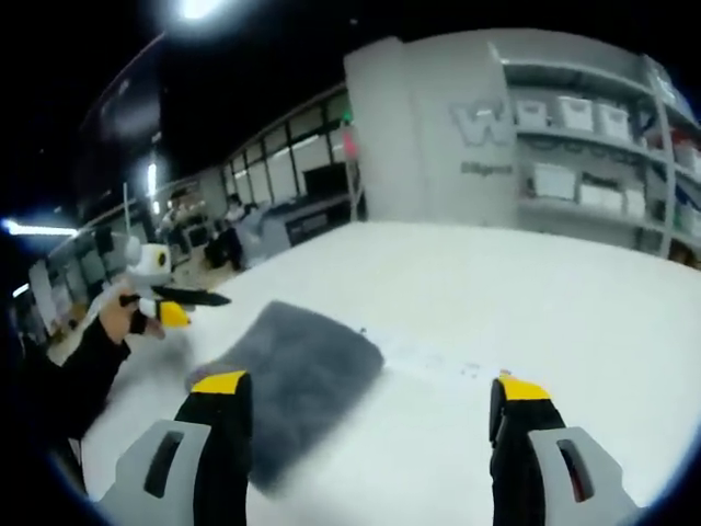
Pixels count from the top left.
- Which is at less depth: the table located at 526,296 or the surface at 437,402?
- The surface at 437,402.
- Which one is more in the foreground, the surface at 256,181 or the surface at 409,217?
- The surface at 409,217.
- Which is closer to the camera if you compare the towel located at 290,379 and the surface at 306,116?
- The towel located at 290,379.
- How far away from the viewer does the surface at 326,161 sit? I need it in m.
- 3.60 meters.
